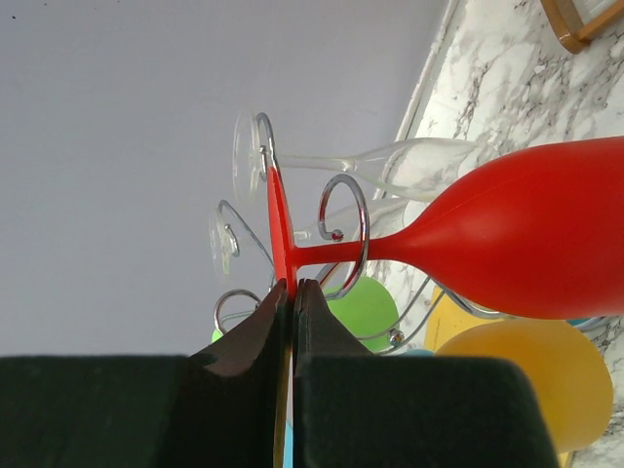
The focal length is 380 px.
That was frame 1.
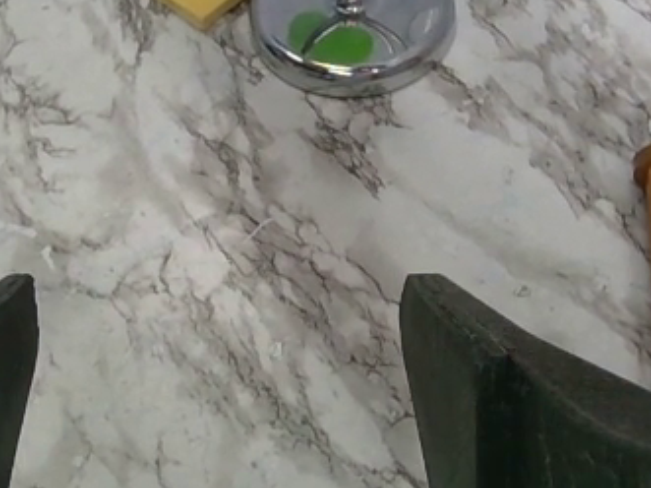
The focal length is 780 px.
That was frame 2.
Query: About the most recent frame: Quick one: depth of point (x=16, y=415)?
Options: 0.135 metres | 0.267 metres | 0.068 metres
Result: 0.135 metres
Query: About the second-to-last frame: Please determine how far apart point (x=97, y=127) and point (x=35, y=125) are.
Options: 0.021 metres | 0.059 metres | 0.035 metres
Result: 0.059 metres
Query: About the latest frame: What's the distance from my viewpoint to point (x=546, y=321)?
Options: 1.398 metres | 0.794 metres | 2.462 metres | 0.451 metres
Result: 0.451 metres
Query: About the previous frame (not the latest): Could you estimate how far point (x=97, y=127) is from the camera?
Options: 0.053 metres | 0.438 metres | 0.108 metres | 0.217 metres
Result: 0.438 metres
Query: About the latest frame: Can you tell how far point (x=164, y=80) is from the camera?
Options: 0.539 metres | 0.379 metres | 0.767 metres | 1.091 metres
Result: 0.539 metres
